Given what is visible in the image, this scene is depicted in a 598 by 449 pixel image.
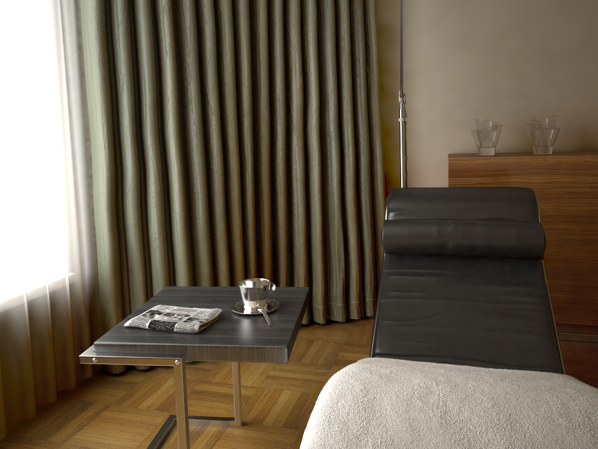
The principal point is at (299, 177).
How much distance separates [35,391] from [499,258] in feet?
5.97

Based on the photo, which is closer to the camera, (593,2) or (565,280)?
(565,280)

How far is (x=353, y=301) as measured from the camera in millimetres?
2818

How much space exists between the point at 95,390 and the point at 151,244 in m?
0.64

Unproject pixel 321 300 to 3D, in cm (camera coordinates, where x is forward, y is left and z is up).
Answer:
(277, -12, -65)

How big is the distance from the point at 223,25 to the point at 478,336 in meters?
1.71

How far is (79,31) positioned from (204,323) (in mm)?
1451

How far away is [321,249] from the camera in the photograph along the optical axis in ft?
9.01

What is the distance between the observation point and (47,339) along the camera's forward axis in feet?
6.49

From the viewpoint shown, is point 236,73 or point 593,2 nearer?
point 236,73

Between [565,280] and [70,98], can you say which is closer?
[70,98]

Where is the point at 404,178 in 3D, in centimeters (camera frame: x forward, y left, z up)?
(237, -49, 0)

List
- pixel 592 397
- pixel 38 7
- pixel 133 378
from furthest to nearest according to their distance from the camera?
1. pixel 133 378
2. pixel 38 7
3. pixel 592 397

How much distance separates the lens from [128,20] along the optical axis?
2.19 metres

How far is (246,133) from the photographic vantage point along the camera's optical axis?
251cm

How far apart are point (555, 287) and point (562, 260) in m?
0.14

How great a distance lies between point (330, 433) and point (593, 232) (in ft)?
6.48

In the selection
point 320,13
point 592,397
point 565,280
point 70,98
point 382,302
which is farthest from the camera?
point 320,13

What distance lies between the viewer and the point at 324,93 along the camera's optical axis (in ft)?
8.99

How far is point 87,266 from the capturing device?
223cm

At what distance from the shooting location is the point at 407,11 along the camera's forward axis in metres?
2.98

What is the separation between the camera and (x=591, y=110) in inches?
109

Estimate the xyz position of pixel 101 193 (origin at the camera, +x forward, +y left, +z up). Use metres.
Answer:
(2.21, 0.84, -0.06)
